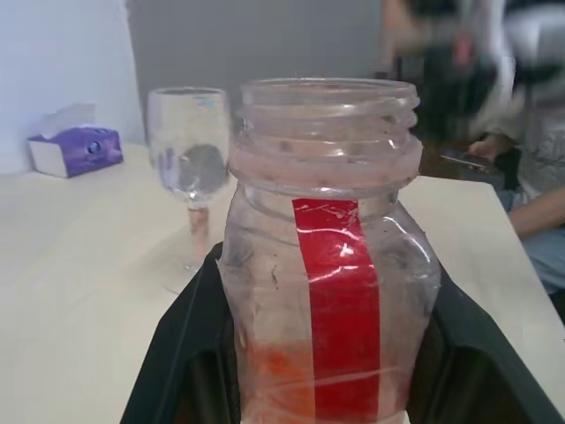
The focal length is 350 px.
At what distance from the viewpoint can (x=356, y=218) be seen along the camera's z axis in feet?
0.213

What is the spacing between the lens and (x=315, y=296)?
0.197ft

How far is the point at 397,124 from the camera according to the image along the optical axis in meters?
0.064

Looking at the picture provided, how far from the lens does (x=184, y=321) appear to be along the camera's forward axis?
0.065m

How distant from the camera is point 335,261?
0.061 m

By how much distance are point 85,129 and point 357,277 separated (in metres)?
0.686

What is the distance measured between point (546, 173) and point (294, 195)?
3.700 ft

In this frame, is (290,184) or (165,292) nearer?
(290,184)

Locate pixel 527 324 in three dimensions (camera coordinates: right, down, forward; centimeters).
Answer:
(20.0, 9.1, 28.1)

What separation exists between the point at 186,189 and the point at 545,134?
1.003m

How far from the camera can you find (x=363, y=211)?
65 millimetres

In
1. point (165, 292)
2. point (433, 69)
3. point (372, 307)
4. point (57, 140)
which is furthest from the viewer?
point (57, 140)

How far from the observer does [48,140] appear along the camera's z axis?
575 mm

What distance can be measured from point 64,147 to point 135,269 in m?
0.341

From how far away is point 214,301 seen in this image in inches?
2.70

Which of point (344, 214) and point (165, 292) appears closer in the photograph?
point (344, 214)

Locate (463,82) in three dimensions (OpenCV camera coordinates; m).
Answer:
(0.103, -0.075, 0.198)

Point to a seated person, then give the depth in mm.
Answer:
(530,176), 995 mm
